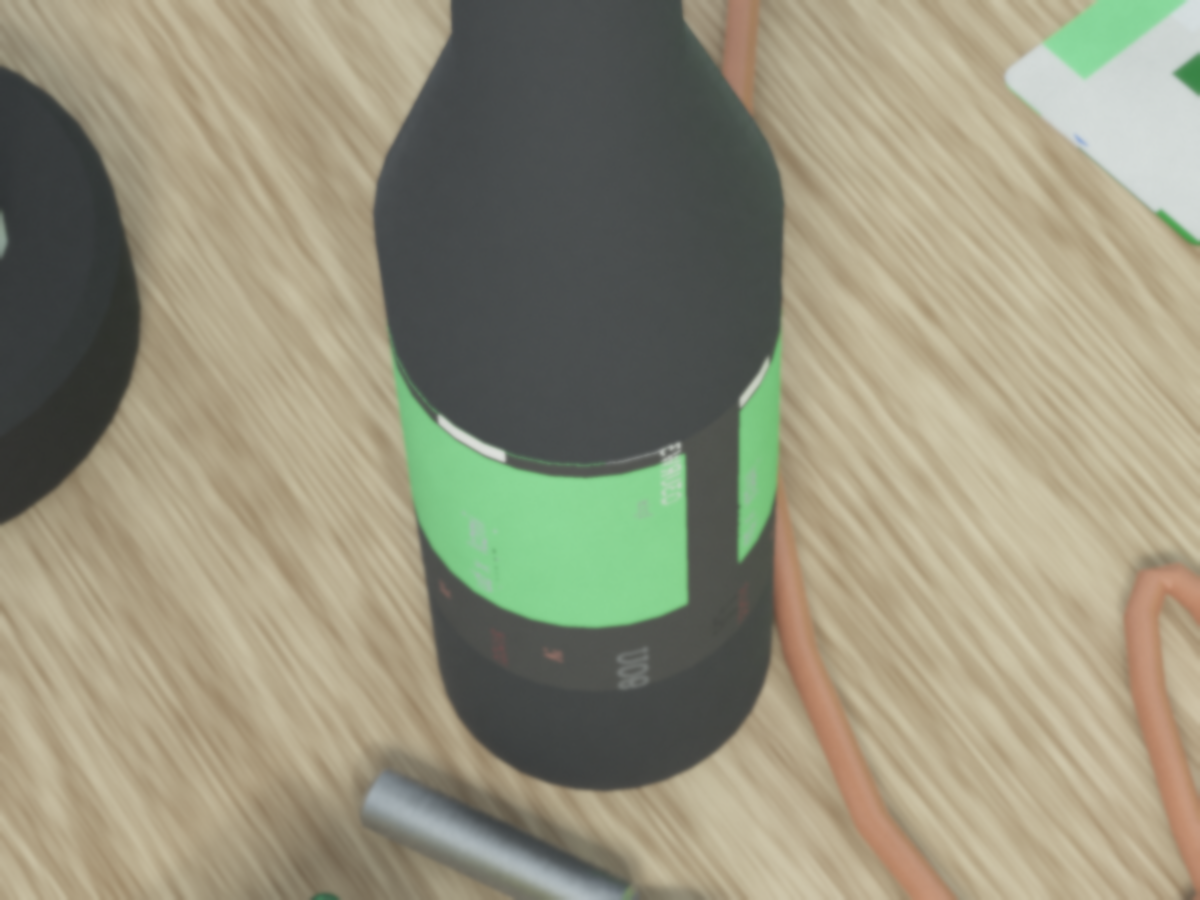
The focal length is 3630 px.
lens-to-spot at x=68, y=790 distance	63.6 cm
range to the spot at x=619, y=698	60.1 cm
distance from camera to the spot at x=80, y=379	64.7 cm
